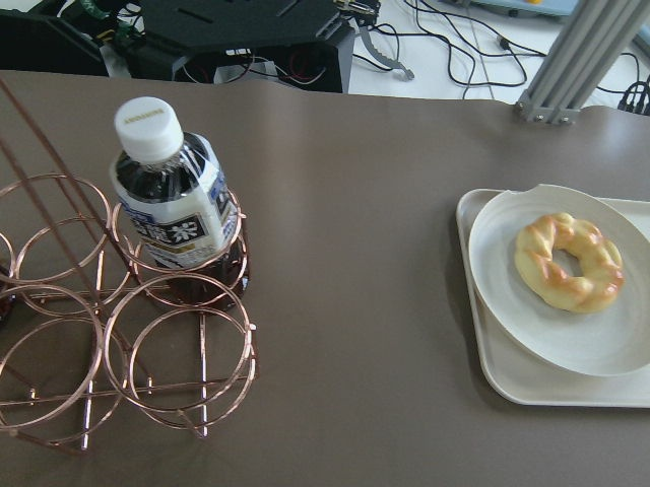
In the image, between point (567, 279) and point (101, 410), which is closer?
point (101, 410)

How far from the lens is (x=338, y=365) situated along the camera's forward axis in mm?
404

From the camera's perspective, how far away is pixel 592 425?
1.321 feet

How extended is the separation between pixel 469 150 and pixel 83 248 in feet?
1.38

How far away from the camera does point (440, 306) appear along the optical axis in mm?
441

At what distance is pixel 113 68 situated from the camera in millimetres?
622

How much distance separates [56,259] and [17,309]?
53 millimetres

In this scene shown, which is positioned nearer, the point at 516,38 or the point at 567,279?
the point at 567,279

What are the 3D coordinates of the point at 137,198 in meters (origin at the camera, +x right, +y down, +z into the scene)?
(-0.101, -0.026, 0.255)

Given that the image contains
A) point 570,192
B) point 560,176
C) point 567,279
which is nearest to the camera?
point 567,279

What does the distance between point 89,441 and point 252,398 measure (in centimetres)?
12.3

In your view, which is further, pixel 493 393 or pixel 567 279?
pixel 567 279

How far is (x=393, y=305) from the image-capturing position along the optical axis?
437mm

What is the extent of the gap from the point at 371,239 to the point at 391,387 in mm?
144

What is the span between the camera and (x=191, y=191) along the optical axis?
0.26m

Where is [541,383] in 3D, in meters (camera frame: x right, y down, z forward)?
(0.190, 0.120, 0.414)

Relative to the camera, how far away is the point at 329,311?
42.7cm

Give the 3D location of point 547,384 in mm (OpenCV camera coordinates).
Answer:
(195, 121, 414)

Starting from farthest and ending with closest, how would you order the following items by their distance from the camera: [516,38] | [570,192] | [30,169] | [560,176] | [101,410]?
[516,38] > [560,176] > [570,192] > [30,169] > [101,410]

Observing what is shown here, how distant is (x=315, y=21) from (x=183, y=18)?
0.521 feet

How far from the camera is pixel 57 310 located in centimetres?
40.2

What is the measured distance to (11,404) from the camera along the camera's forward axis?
1.167 feet

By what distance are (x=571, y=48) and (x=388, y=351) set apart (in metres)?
0.37
